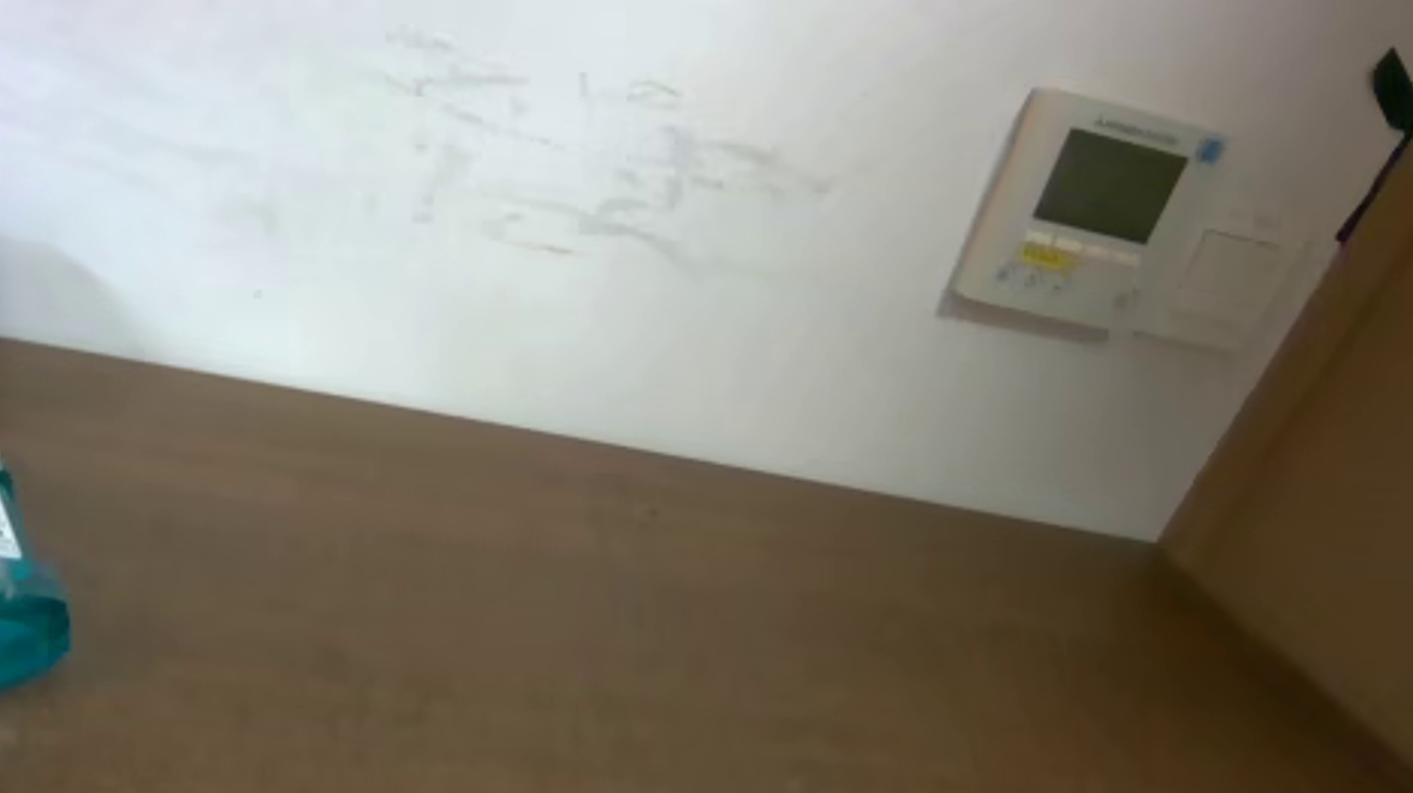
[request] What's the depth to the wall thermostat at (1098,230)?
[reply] The depth is 61.1 centimetres.
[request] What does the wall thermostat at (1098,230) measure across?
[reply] 12.7 centimetres, roughly.
